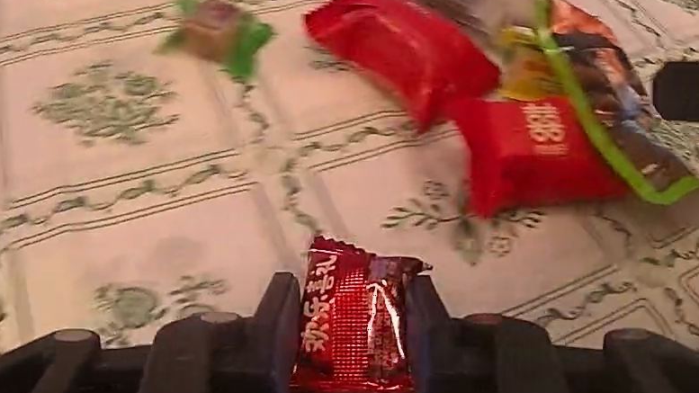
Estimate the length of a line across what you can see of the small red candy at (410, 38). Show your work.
Actual size ≈ 3.3 cm
Edge pixels: (374, 81), (432, 13)
Size in pixels = √((432 - 374)² + (81 - 13)²) = 89 px
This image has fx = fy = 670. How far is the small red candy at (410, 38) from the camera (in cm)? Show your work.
Distance from the camera = focal length · actual size / size in pixels = 670 · 3.3 / 89 = 24.8 cm
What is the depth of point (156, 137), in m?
0.223
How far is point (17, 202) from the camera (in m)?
0.197
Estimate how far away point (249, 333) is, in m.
0.102
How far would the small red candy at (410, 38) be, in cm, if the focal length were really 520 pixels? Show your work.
Distance from the camera = focal length · actual size / size in pixels = 520 · 3.3 / 89 = 19.3 cm
